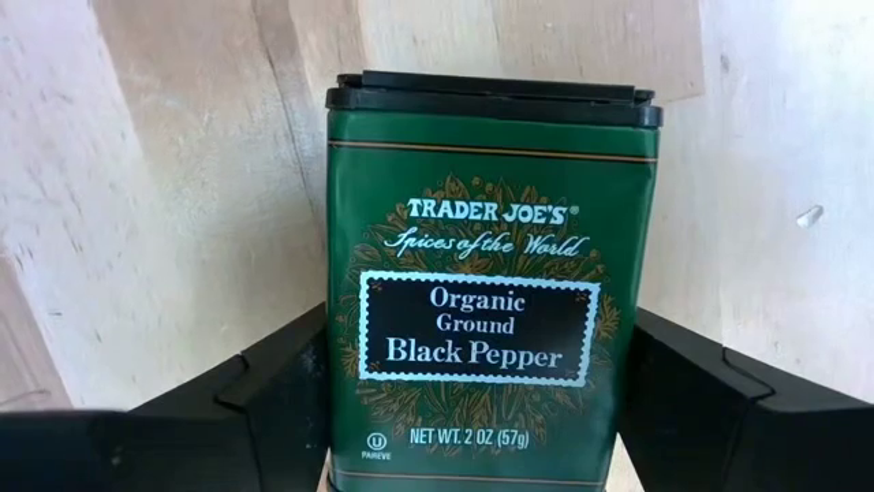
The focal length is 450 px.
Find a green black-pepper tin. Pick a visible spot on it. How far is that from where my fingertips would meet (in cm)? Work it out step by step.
Where the fingertips would meet: pixel (478, 319), depth ~ 10.9 cm
Green black-pepper tin: pixel (493, 171), depth ~ 7.3 cm
Ahead = object depth - fingertip depth = 7.3 - 10.9 = -3.6 cm
Right of the fingertips ~ -0.1 cm
Down from the fingertips ~ -3.0 cm
Total distance = sqrt(ahead**2 + right**2 + down**2) = sqrt((-3.6)**2 + (-0.1)**2 + (-3.0)**2) = 4.7 cm
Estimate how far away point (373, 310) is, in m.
0.078
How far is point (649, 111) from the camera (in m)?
0.071
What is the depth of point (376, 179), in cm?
7.3
